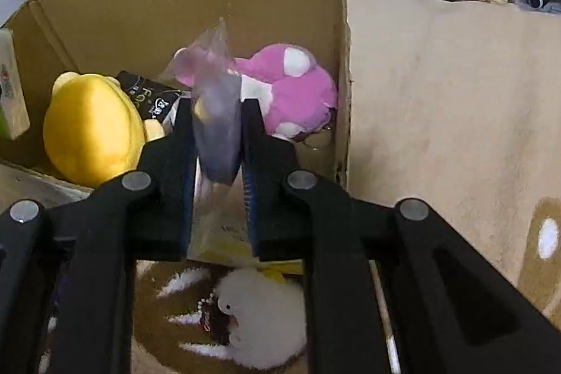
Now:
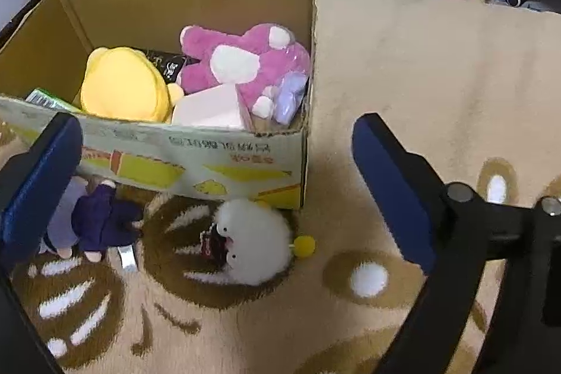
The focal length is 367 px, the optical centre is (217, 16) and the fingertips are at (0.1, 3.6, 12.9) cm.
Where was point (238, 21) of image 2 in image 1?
[246, 41]
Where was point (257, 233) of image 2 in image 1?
[267, 315]
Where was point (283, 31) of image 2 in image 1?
[301, 53]
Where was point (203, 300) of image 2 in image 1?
out of view
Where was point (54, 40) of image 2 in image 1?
[29, 60]
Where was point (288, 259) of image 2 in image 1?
[303, 340]
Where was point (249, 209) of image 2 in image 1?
[257, 283]
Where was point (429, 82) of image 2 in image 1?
[472, 109]
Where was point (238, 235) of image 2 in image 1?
[244, 316]
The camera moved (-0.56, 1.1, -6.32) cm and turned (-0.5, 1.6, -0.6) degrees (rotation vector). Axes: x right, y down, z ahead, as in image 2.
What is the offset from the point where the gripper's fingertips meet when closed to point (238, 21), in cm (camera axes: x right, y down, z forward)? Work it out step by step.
In image 1: (246, 41)
Lens distortion: small
With the camera's turn undone = (246, 41) rotated by (0.5, -1.6, 0.6) degrees = (235, 38)
Shift in y = 38 - 21 = 17 px
Pixels from centre = 38 - 16 = 22 px
Depth = (focal length × move down - pixels from centre × move ahead) / shift = (367 × 1.1 - 22 × (-6.32)) / 17 = (403.7 - (-139.04)) / 17 = 542.74 / 17 = 31.9 cm
Right of the camera = (x - centre x) × depth / focal length = (238 - 217) × 31.9 / 367 = 1.8 cm
Down from the camera = (y - centre y) × depth / focal length = (21 - 16) × 31.9 / 367 = 0.4 cm
From the fingertips = (right, down, depth) - fingertips = (1.8, 0.4, 31.9) - (0.1, 3.6, 12.9) = (1.7, -3.2, 19.0) cm
Would closing now pinch that exact spot? no
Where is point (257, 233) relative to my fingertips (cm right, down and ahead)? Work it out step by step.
In image 1: (267, 315)
Lens distortion: too large to triangulate
Depth ≈ 20.4 cm
Right of the camera ≈ 2.5 cm
Down from the camera ≈ 13.8 cm
From the fingertips = (right, down, depth) - fingertips = (2.5, 13.8, 20.4) - (0.1, 3.6, 12.9) = (2.4, 10.2, 7.5) cm
Would closing now pinch that exact spot? no
